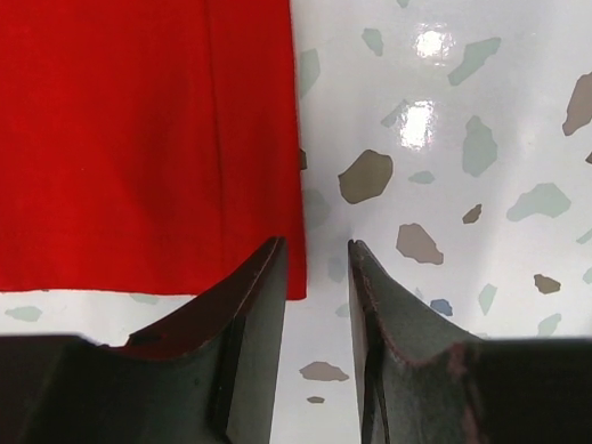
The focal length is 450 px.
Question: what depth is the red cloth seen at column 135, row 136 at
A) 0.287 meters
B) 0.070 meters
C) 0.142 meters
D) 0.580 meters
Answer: C) 0.142 meters

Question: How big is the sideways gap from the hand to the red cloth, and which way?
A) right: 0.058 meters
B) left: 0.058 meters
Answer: B) left: 0.058 meters

